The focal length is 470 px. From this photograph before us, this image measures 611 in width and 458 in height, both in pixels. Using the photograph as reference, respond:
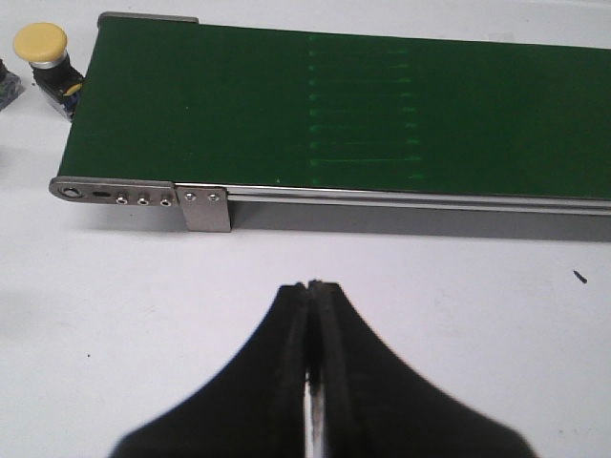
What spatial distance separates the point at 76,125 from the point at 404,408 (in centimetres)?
32.7

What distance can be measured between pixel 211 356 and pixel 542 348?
0.244 m

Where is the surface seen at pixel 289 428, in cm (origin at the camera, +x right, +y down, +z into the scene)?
(-0.2, 3.0, 6.3)

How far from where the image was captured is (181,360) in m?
0.329

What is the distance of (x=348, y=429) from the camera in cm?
6.3

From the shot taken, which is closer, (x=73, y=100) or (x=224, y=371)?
(x=224, y=371)

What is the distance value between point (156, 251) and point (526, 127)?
11.78 inches

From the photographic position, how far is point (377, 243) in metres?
0.381

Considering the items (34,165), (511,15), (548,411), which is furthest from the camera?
(511,15)

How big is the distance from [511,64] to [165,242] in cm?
31.5

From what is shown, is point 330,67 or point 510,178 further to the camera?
point 330,67

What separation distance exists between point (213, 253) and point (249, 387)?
0.303 meters

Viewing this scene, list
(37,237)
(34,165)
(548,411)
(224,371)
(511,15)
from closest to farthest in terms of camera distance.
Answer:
1. (224,371)
2. (548,411)
3. (37,237)
4. (34,165)
5. (511,15)

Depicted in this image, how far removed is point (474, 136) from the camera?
0.351 meters

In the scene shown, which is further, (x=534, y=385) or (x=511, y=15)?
(x=511, y=15)

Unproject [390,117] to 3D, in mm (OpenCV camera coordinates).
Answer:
(64, -68, 353)

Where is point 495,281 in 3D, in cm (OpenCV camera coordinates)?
(15.0, 5.9, 37.3)

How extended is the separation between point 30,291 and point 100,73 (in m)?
0.167

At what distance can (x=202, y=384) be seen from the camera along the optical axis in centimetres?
32.3

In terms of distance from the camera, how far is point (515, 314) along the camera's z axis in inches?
14.27

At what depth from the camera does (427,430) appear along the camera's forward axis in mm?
58

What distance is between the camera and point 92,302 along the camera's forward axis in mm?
341

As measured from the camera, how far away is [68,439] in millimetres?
301
